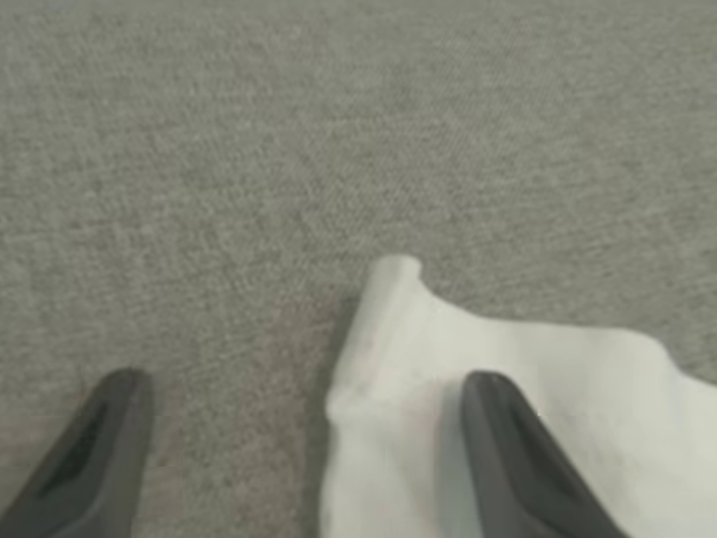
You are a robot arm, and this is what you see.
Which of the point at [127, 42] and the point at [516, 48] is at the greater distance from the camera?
point at [516, 48]
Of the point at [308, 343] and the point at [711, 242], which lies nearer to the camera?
point at [308, 343]
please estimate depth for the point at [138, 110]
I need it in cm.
10.3
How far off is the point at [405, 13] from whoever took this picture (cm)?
13.1
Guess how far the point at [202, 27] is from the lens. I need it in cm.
11.4
